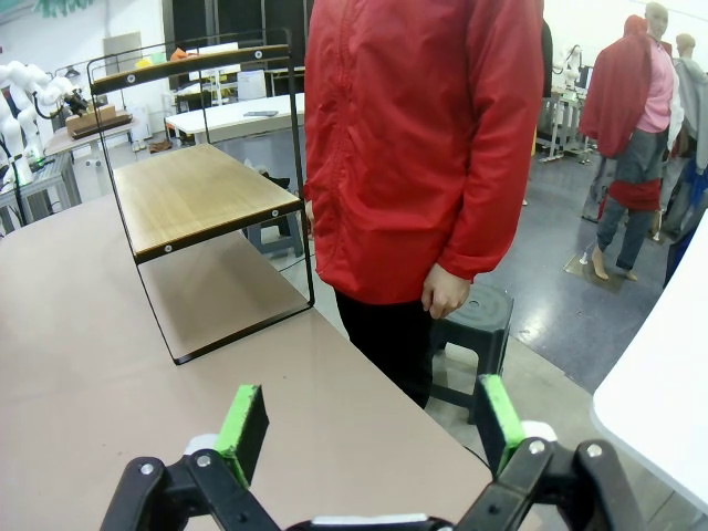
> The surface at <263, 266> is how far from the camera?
65.7cm
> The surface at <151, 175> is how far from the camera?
58.7cm
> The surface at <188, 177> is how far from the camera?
55.9cm
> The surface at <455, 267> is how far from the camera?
55.8cm
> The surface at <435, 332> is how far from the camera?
129.0cm
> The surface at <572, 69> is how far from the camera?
376.4cm
